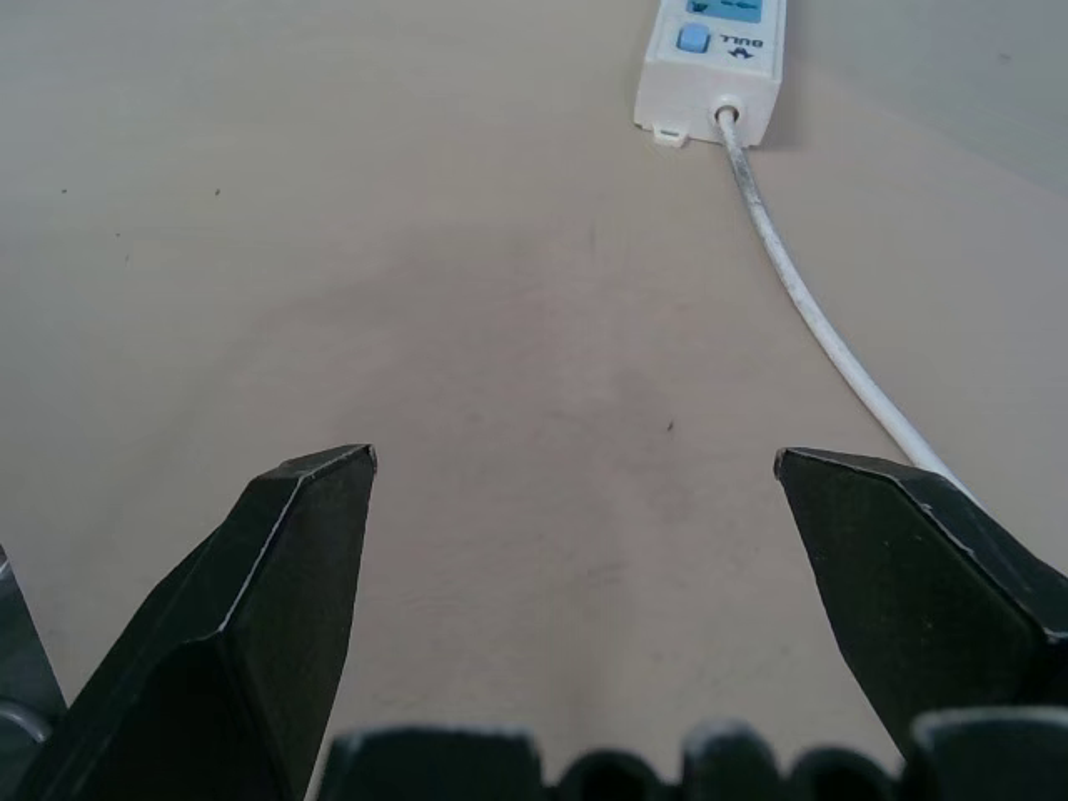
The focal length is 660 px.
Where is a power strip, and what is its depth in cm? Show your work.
Pixel: (713, 57)
Endpoints: (641, 73), (781, 73)
Span in pixels = 781 − 641 = 140 px
Real span ≈ 6.2 cm
Distance = focal length × real span / span in pixels = 660 × 6.2 / 140 = 29.2 cm
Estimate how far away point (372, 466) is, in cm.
10.3
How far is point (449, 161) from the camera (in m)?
0.30
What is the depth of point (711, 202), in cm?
29.3
